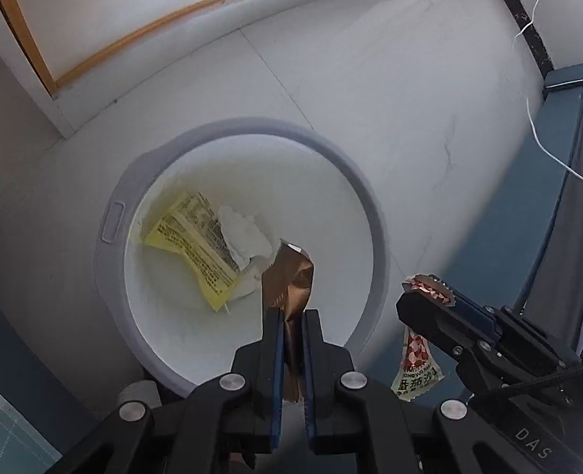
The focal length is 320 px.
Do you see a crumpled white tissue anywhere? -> yes
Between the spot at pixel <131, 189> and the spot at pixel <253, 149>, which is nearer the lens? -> the spot at pixel <131, 189>
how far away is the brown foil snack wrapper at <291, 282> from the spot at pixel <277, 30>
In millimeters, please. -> 460mm
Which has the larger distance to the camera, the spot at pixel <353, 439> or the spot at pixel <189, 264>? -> the spot at pixel <189, 264>
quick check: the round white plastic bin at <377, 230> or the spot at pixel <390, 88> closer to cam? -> the round white plastic bin at <377, 230>
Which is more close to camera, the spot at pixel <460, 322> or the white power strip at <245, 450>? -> not visible
